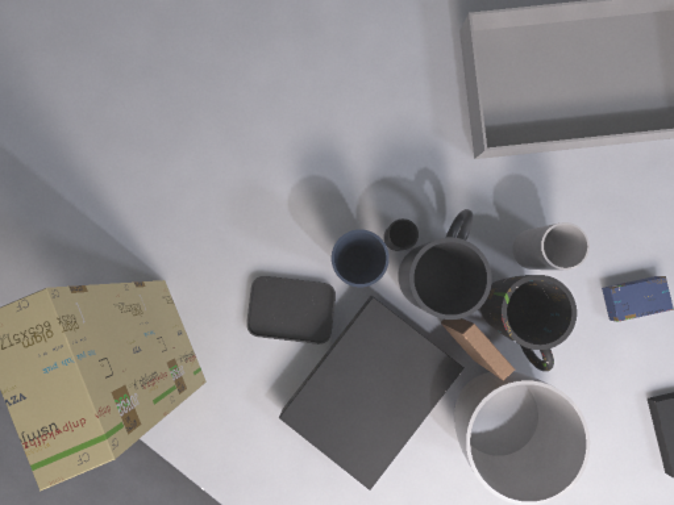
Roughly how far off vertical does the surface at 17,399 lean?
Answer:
Approx. 90°
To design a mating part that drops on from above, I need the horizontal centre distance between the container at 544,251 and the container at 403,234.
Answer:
Approx. 0.153 m
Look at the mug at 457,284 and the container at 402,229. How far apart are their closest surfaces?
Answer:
Approx. 0.005 m
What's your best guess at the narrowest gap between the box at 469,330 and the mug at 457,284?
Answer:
Approx. 0.008 m
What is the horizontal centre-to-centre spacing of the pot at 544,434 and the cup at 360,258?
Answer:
Approx. 0.231 m
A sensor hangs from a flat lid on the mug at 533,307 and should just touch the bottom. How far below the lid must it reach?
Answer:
Approx. 0.088 m
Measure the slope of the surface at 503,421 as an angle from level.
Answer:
Approx. 0°
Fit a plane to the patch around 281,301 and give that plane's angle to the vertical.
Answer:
Approx. 90°
